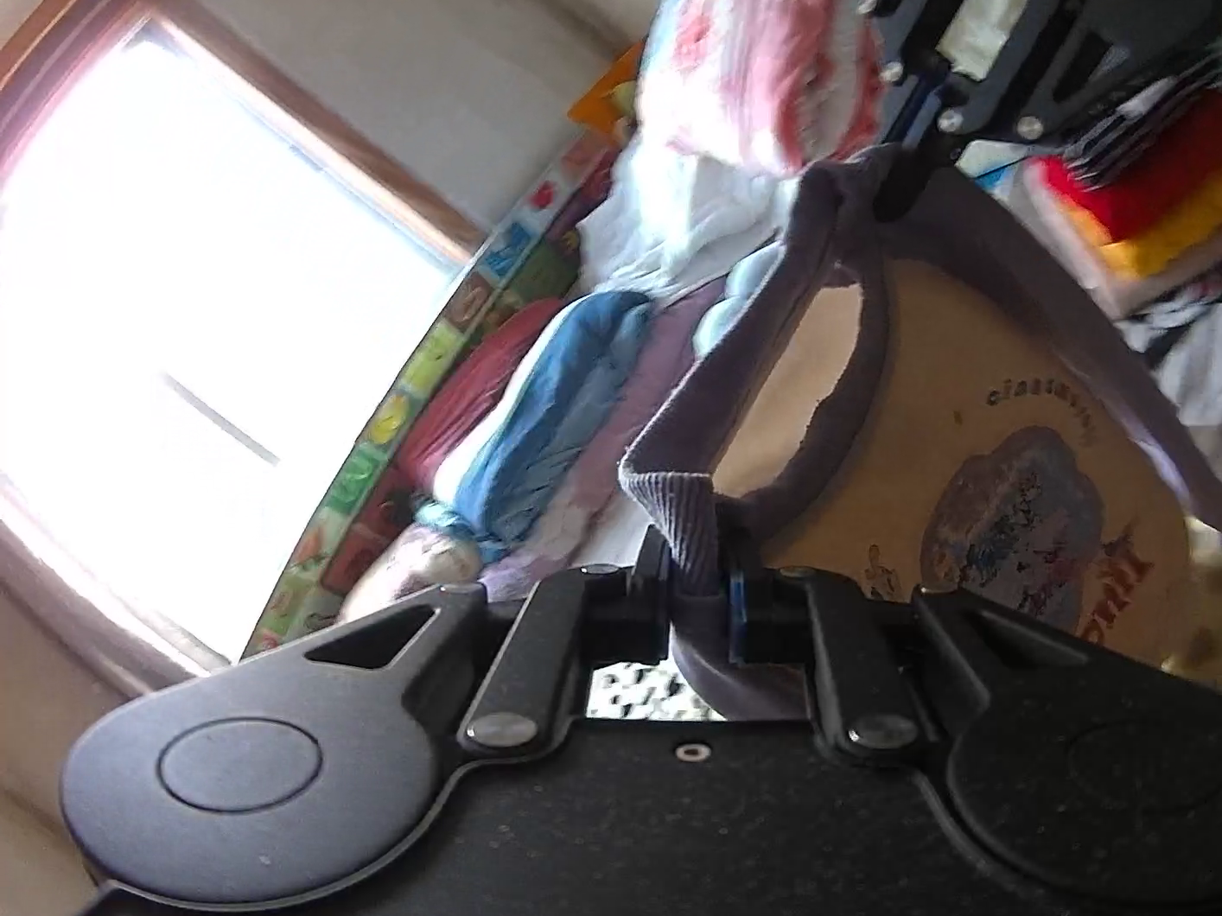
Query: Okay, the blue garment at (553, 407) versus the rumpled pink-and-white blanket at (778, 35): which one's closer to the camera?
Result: The rumpled pink-and-white blanket is in front.
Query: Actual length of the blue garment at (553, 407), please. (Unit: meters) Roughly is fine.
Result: Maybe 0.56 meters.
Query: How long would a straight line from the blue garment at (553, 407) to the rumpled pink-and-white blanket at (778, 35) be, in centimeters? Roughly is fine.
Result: It comes to 74 centimeters.
